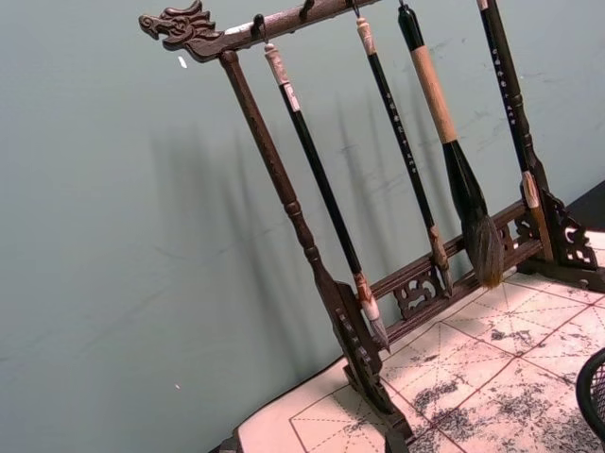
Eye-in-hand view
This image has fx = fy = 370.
- tall dark wooden brush rack (x, y): column 312, row 256
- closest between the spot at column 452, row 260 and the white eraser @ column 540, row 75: not in the image
